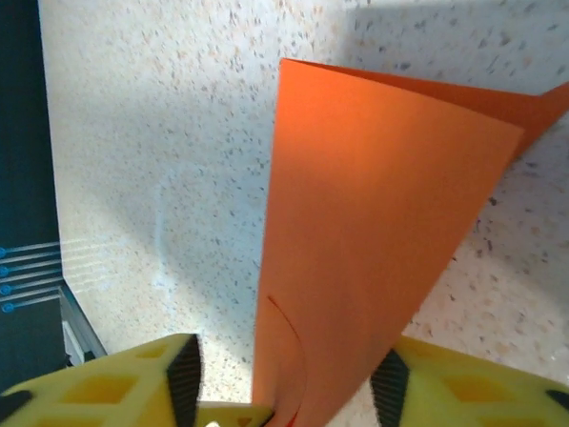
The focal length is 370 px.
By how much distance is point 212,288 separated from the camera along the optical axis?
0.248m

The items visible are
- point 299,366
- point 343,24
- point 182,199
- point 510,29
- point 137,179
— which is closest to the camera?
point 510,29

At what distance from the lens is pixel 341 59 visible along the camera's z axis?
0.145 meters

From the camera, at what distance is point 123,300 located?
0.406 metres

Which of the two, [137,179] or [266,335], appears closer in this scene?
[266,335]

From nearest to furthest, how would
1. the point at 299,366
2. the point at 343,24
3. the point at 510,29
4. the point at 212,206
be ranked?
the point at 510,29, the point at 343,24, the point at 299,366, the point at 212,206

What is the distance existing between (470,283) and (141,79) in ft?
0.912

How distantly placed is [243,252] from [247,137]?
64mm

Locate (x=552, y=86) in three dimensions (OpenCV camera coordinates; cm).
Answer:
(6.9, -3.3, 9.6)

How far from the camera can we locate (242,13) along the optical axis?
187 millimetres

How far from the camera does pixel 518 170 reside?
0.341 feet

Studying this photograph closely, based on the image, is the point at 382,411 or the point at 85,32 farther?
the point at 85,32

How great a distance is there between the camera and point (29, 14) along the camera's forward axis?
0.598 m

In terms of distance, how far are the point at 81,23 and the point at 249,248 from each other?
35.9cm

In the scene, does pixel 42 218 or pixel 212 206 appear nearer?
pixel 212 206

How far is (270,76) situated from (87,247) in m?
0.439

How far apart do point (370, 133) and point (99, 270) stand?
447 mm

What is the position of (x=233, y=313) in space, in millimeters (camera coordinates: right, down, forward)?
(-32, 62, 232)

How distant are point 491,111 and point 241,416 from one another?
0.146 metres

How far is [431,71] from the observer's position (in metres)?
0.119

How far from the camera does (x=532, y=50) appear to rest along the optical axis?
9.8 cm

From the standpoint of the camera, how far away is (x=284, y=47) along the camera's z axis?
0.168 meters

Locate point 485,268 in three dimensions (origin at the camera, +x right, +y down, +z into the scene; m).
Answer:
(0.061, 0.017, 0.114)
